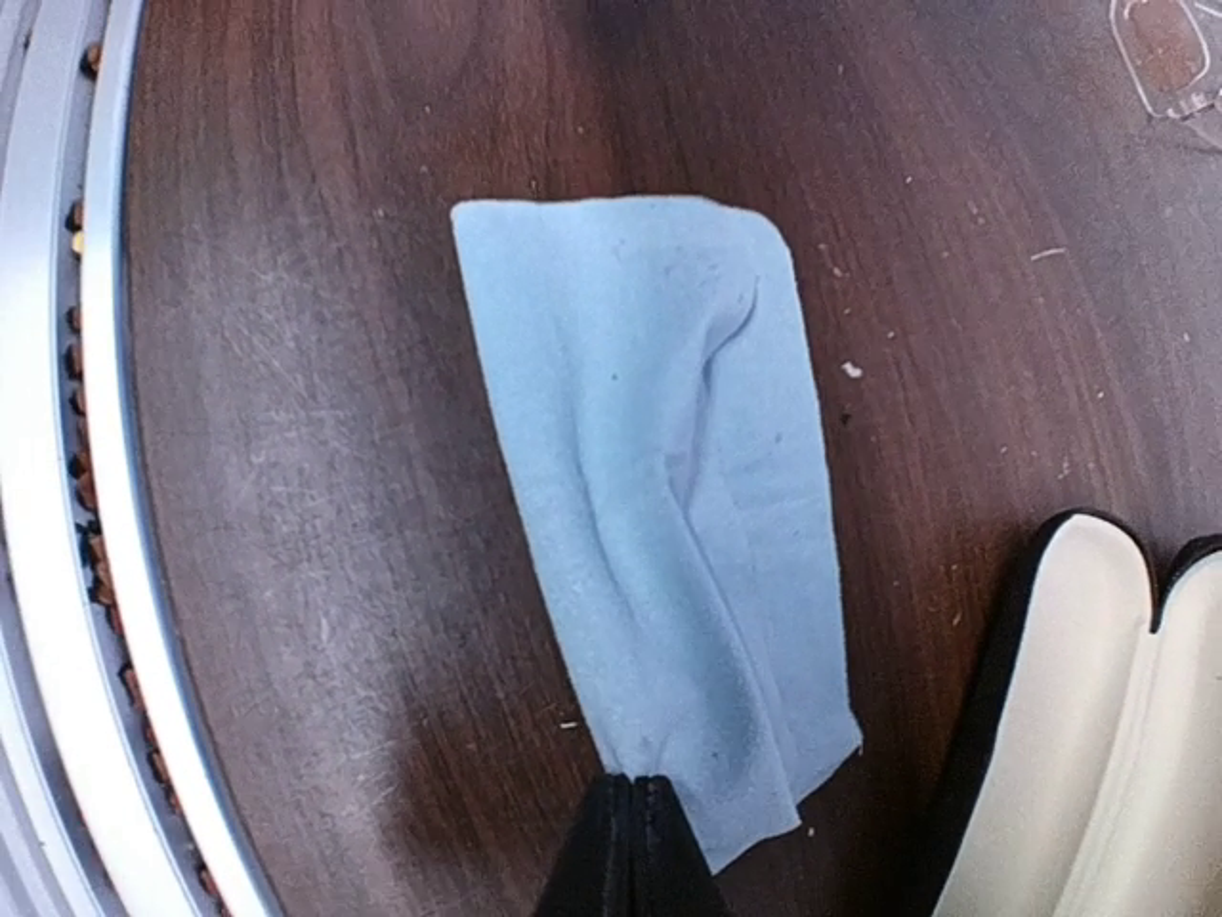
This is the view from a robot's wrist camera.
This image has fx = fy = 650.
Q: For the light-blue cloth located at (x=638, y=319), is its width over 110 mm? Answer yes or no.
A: no
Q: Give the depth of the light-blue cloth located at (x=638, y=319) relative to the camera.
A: 12.0 cm
